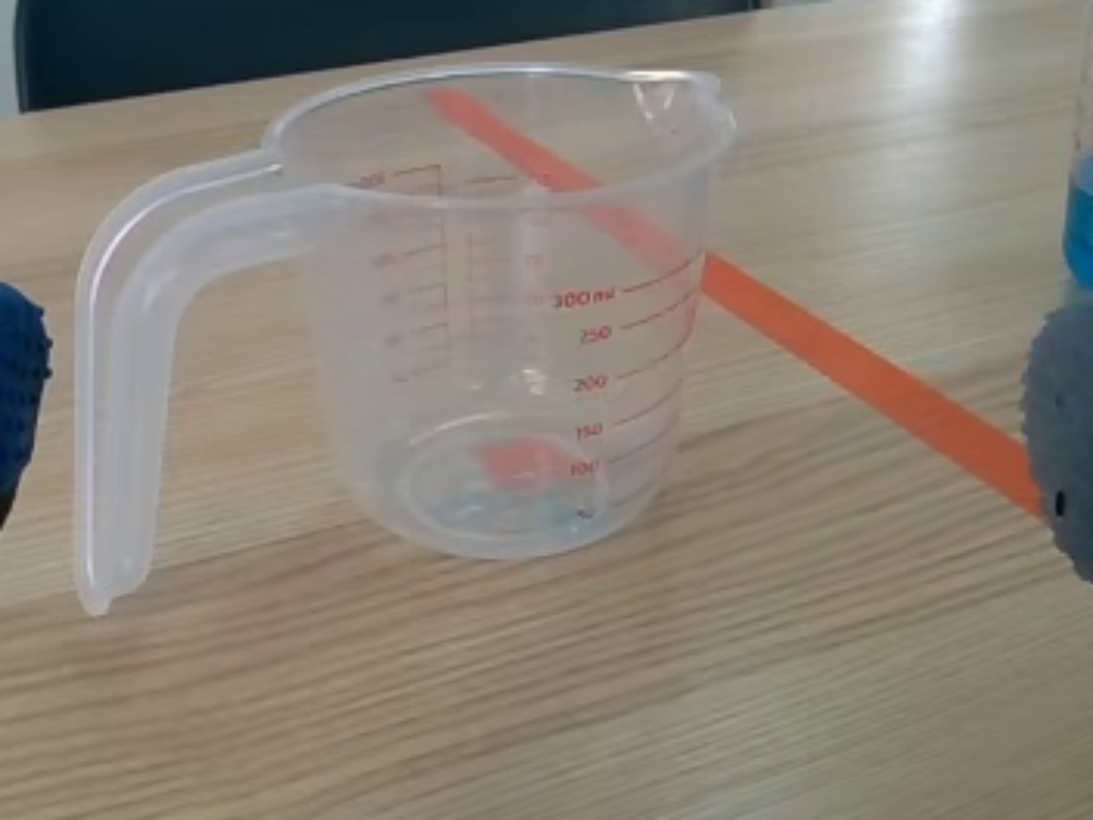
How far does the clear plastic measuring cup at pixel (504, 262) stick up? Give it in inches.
3.4
